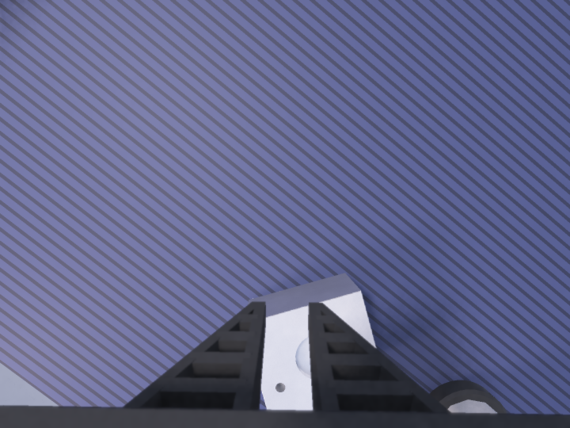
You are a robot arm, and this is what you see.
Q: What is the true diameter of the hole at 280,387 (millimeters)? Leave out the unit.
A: 9
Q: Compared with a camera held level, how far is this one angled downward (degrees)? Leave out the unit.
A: 87
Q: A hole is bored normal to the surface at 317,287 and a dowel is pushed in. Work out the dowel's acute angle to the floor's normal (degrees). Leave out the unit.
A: 90
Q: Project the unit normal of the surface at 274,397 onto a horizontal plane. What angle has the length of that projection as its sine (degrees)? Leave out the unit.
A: 0
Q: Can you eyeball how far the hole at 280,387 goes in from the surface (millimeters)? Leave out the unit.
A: 12
